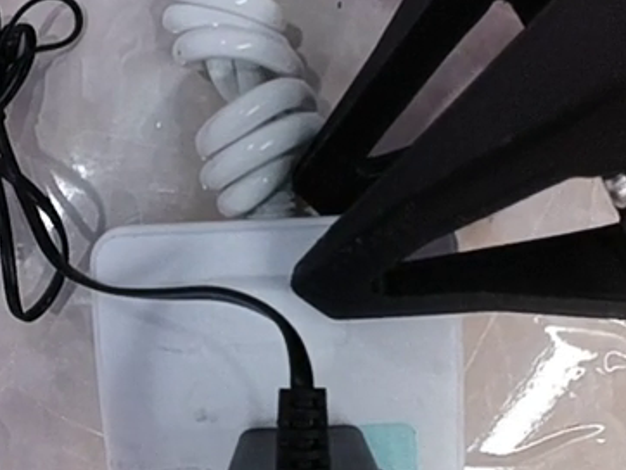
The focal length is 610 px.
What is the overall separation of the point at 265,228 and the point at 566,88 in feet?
0.24

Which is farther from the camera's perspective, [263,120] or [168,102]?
[168,102]

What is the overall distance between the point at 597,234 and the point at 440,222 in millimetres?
37

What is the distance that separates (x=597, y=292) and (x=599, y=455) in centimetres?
8.9

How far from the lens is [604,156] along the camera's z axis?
65mm

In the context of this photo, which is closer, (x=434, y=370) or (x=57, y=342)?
(x=434, y=370)

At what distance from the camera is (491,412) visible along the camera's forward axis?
15.4 cm

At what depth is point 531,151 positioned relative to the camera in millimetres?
68

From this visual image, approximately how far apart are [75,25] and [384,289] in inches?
4.38

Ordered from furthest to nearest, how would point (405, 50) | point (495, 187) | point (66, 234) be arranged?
point (66, 234)
point (405, 50)
point (495, 187)

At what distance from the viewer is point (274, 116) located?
12.8 centimetres

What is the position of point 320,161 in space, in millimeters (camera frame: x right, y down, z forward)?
(2, -15, 125)

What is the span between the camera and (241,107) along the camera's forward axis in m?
0.13

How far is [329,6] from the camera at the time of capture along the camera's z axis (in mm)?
155

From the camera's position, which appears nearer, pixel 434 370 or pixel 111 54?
pixel 434 370

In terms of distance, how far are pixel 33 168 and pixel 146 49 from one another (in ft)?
0.14

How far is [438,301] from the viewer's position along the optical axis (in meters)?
0.11

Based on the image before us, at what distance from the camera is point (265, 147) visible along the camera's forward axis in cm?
12.6

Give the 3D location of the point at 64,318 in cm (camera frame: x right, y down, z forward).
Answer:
(-6.5, 2.3, 15.0)

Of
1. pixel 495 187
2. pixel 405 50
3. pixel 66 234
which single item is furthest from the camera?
pixel 66 234

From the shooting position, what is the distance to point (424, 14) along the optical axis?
0.10 metres

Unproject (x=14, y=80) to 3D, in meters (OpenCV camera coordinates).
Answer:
(-0.075, -0.038, 0.137)
